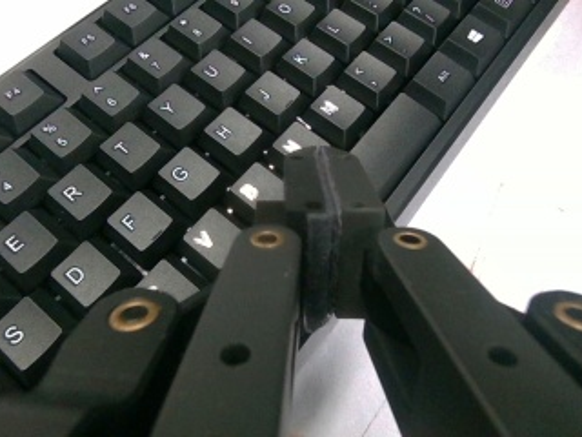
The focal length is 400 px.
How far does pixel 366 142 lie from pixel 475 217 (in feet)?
0.154

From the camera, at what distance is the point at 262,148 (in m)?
0.122

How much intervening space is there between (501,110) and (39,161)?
0.534ft

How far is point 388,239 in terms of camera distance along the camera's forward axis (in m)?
0.078

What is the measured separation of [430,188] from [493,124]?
0.042 metres

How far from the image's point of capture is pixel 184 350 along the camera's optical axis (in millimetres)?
64

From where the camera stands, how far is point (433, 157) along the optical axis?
0.420 feet

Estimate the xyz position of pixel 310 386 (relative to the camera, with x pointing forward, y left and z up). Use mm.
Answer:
(110, -5, -47)

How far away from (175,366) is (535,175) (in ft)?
0.455

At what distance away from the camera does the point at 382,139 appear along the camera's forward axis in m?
0.123

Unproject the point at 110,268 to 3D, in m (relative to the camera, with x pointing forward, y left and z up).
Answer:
(0.101, 0.047, -0.013)

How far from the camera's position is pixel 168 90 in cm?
12.4

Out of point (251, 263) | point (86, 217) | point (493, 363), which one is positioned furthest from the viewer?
point (86, 217)

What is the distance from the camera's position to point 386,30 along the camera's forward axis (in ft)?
0.461

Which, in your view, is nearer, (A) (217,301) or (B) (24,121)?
(A) (217,301)

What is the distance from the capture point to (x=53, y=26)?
0.538 feet

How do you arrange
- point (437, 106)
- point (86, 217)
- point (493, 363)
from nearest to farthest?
point (493, 363)
point (86, 217)
point (437, 106)

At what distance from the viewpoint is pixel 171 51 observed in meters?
0.130

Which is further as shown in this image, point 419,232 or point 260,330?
point 419,232

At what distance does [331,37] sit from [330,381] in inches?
4.42

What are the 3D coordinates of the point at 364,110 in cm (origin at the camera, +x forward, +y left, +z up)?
(12.6, -2.4, 3.5)

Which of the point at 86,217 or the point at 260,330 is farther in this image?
the point at 86,217

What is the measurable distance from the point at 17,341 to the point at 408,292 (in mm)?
92
